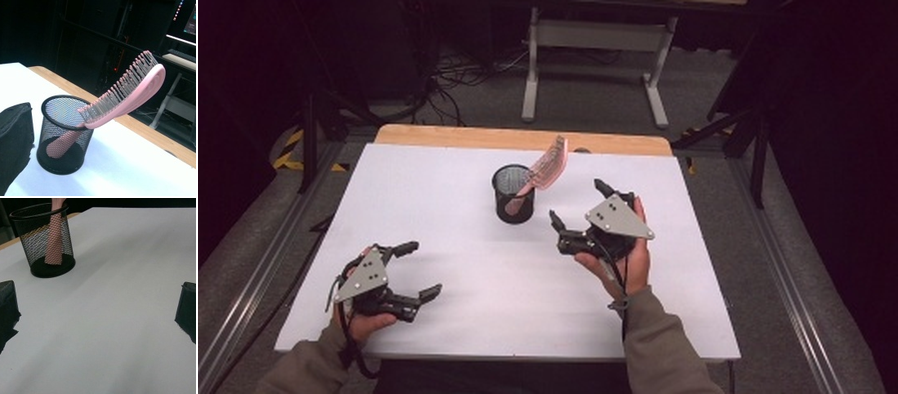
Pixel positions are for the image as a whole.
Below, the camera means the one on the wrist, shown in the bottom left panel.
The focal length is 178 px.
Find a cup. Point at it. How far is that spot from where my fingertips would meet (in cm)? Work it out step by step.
Where the fingertips would meet: at (100, 299), depth: about 11.2 cm
Cup: at (43, 238), depth: about 26.0 cm
Forward = object depth - fingertip depth = 26.0 - 11.2 = 14.8 cm
Right of the fingertips: about -7.1 cm
Down from the fingertips: about -8.7 cm
Total distance = sqrt(forward^2 + right^2 + down^2) = sqrt(14.8^2 + (-7.1)^2 + (-8.7)^2) = 18.6 cm
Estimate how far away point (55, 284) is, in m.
0.28
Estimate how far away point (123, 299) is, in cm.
22.9
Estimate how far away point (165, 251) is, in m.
0.32
